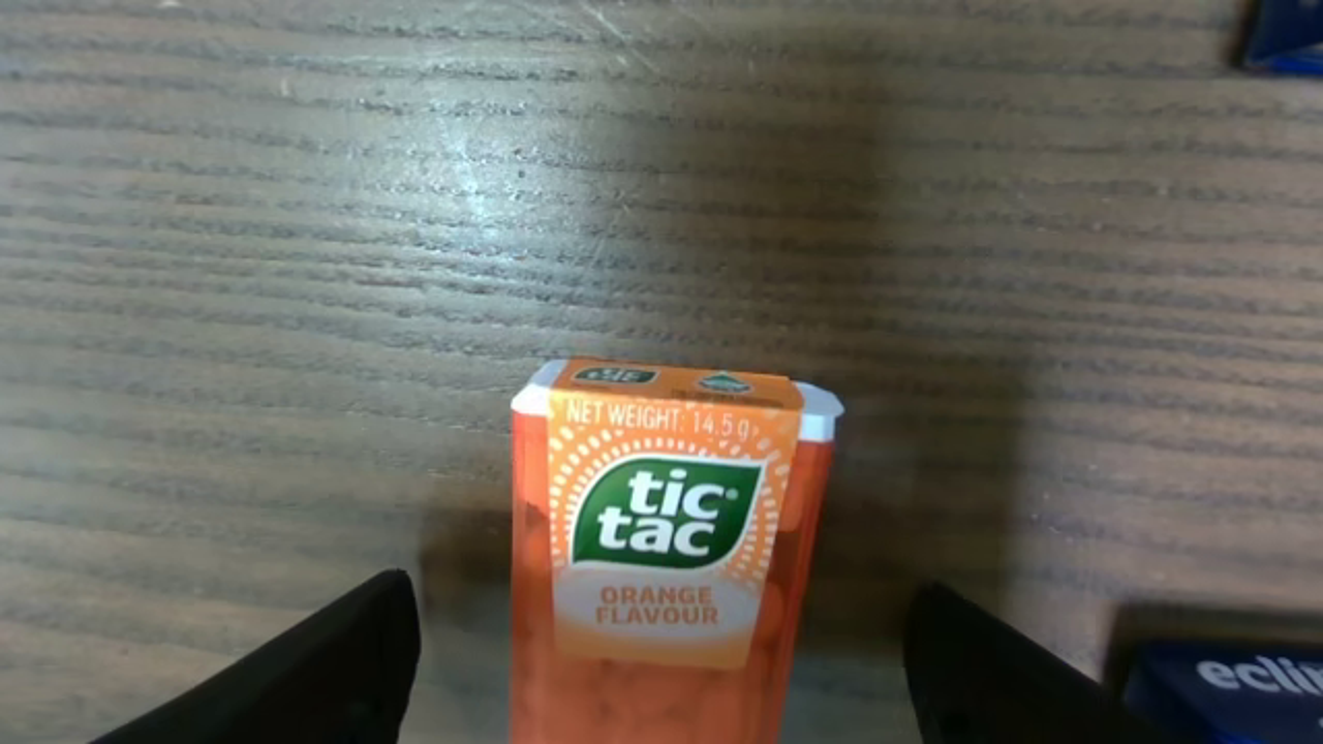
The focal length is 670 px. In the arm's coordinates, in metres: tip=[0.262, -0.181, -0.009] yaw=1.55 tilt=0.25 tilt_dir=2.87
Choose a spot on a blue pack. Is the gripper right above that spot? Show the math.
Blue pack: at (1224, 693)
Spot straight below the gripper: (648, 621)
Offset right in the picture ~ 0.074 m
Offset up in the picture ~ -0.002 m
Picture right, in the arm's axes = (cos(yaw), sin(yaw)) = (cos(1.55), sin(1.55)) = (0.021, 1.000)
Picture up, in the arm's axes = (-sin(yaw), cos(yaw)) = (-1.000, 0.021)
Move = offset right * picture right + offset up * picture up = 0.074 * (0.021, 1.000) + (-0.002) * (-1.000, 0.021) = (0.004, 0.074) m
Target = tip + move = (0.262, -0.181) + (0.004, 0.074) = (0.266, -0.107) m
Length of the move = sqrt(0.004**2 + 0.074**2) = 0.074 m
Lined up (within 0.02 m)? 0.074 >= 0.02, so no
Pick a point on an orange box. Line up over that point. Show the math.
Orange box: at (672, 457)
Spot straight below the gripper: (648, 621)
Offset right in the picture ~ 0.002 m
Offset up in the picture ~ 0.030 m
Picture right, in the arm's axes = (cos(yaw), sin(yaw)) = (cos(1.55), sin(1.55)) = (0.021, 1.000)
Picture up, in the arm's axes = (-sin(yaw), cos(yaw)) = (-1.000, 0.021)
Move = offset right * picture right + offset up * picture up = 0.002 * (0.021, 1.000) + 0.030 * (-1.000, 0.021) = (-0.030, 0.003) m
Target = tip + move = (0.262, -0.181) + (-0.030, 0.003) = (0.232, -0.178) m
Length of the move = sqrt((-0.030)**2 + 0.003**2) = 0.030 m
Lined up already (within 0.02 m)? 0.030 >= 0.02, so no
